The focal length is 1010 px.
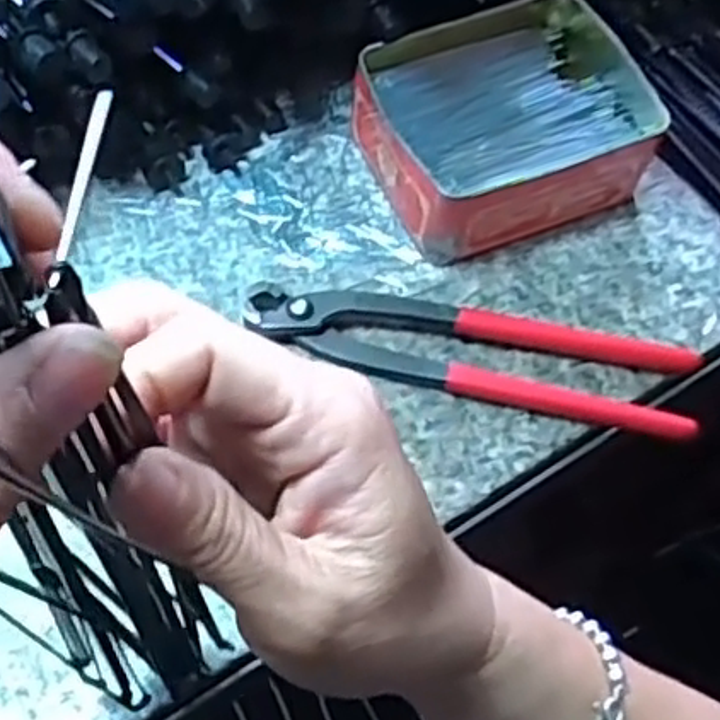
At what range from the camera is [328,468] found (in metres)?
0.216

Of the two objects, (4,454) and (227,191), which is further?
(227,191)

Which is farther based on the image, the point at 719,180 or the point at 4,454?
the point at 719,180

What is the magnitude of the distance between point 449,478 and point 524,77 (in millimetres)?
214

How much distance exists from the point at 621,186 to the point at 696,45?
119 millimetres

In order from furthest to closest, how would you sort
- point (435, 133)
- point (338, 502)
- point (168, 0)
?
point (435, 133)
point (168, 0)
point (338, 502)

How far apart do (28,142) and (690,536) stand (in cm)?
87.7

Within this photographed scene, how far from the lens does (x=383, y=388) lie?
0.451 metres

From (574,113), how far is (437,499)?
0.677 ft

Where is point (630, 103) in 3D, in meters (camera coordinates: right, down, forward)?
(0.127, -0.121, 0.501)

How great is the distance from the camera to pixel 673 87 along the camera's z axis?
0.561 meters

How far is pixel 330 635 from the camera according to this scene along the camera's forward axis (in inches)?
8.33

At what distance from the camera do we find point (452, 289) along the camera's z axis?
480 mm

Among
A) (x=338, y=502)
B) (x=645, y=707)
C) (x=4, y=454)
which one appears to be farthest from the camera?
(x=645, y=707)

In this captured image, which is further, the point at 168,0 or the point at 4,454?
the point at 168,0

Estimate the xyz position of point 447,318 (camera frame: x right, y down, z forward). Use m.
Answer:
(0.038, -0.018, 0.460)

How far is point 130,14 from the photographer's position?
42.0cm

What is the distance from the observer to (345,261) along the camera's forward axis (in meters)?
0.480

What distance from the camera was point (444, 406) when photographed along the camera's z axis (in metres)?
0.446

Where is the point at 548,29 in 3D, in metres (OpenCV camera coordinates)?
(0.093, -0.165, 0.530)

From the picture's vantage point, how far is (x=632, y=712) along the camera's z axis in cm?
27.6

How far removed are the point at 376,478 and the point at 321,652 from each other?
0.128 feet

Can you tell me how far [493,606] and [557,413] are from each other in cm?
19.9
